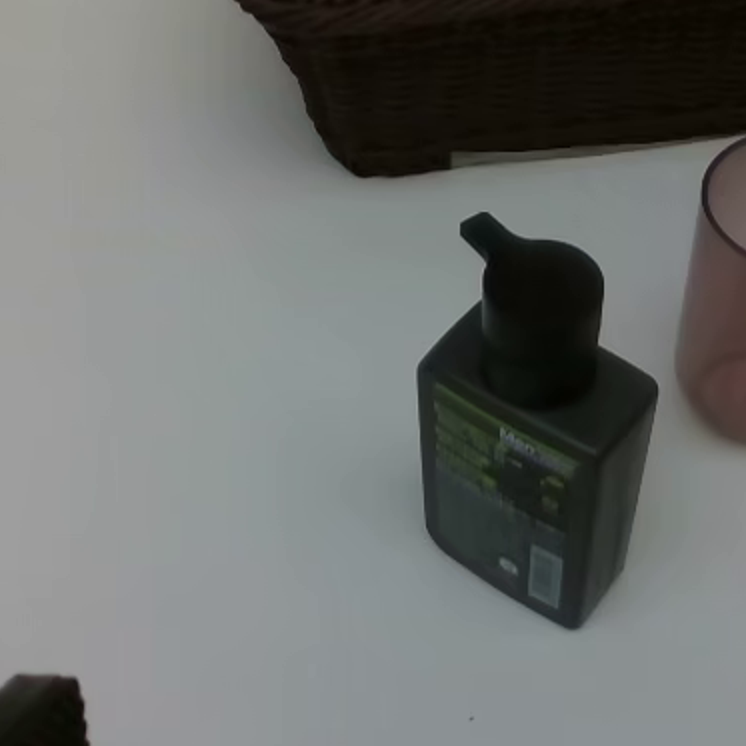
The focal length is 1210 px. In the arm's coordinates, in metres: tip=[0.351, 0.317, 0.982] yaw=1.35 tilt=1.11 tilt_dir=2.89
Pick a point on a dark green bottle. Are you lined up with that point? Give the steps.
Dark green bottle: pixel (537, 467)
Going straight down, the gripper lands: below the picture
Gap right in the picture ≈ 0.031 m
Gap up in the picture ≈ 0.147 m
Picture right, in the arm's axes = (cos(yaw), sin(yaw)) = (cos(1.35), sin(1.35)) = (0.219, 0.976)
Picture up, in the arm's axes = (-sin(yaw), cos(yaw)) = (-0.976, 0.219)
Move = gap right * picture right + gap up * picture up = 0.031 * (0.219, 0.976) + 0.147 * (-0.976, 0.219) = (-0.137, 0.062) m
New position = tip + move = (0.351, 0.317) + (-0.137, 0.062) = (0.214, 0.379) m
Length of the move = sqrt((-0.137)^2 + 0.062^2) = 0.150 m
Lined up (within 0.02 m)? 0.150 >= 0.02, so no
